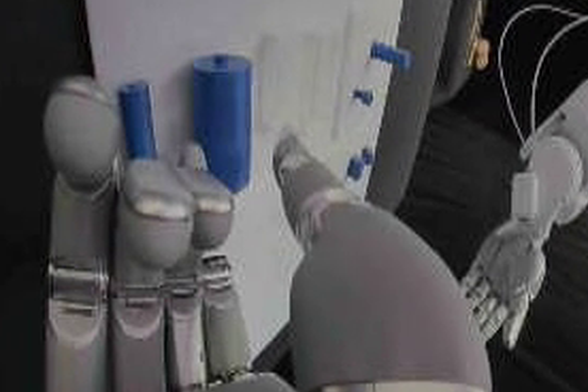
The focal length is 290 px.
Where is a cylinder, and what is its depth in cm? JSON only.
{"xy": [226, 118], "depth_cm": 13.9}
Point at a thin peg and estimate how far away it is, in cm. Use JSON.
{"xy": [137, 118], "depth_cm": 12.0}
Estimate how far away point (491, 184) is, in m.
1.659
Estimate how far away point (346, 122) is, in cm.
30.2
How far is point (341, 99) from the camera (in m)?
0.273
